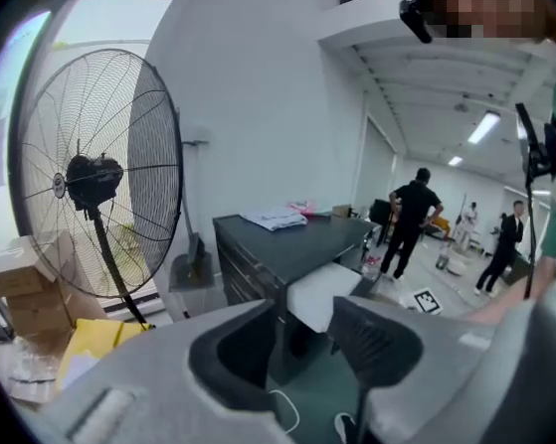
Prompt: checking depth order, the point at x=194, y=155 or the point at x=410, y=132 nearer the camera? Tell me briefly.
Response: I'd say the point at x=194, y=155.

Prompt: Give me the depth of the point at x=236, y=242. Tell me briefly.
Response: About 45.4 centimeters.

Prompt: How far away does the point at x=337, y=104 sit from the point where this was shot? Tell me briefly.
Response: The point at x=337, y=104 sits about 124.8 centimeters away.

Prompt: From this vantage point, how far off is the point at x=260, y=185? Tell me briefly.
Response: It's 102.0 centimeters away.

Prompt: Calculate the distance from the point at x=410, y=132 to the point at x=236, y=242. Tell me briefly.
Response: I'd say 445.8 centimeters.

